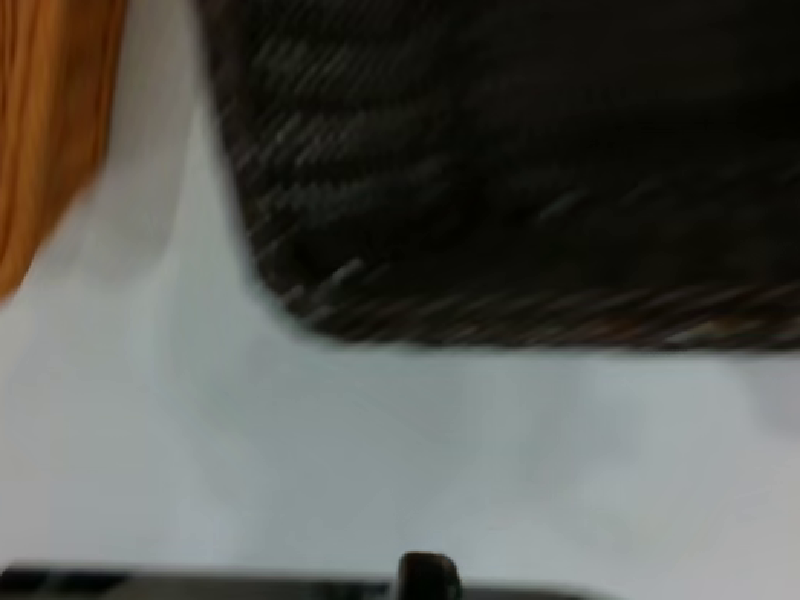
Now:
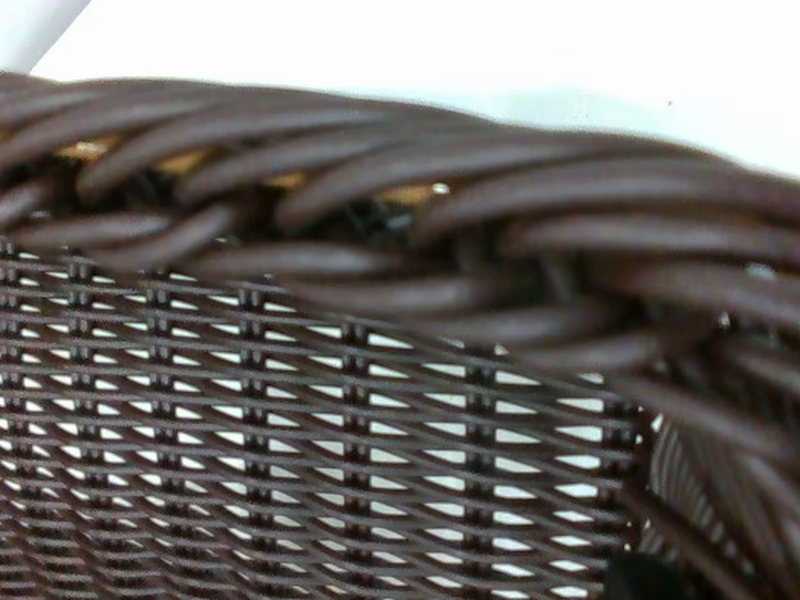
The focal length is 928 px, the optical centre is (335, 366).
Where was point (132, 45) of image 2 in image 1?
out of view
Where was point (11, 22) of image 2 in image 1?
out of view
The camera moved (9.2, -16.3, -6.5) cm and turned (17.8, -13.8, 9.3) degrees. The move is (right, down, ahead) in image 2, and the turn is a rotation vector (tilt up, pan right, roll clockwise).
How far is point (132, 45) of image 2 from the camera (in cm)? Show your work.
In image 1: out of view, so can't triangulate
Depth: about 43.4 cm
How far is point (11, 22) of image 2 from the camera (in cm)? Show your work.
In image 1: out of view, so can't triangulate
Depth: about 45.6 cm
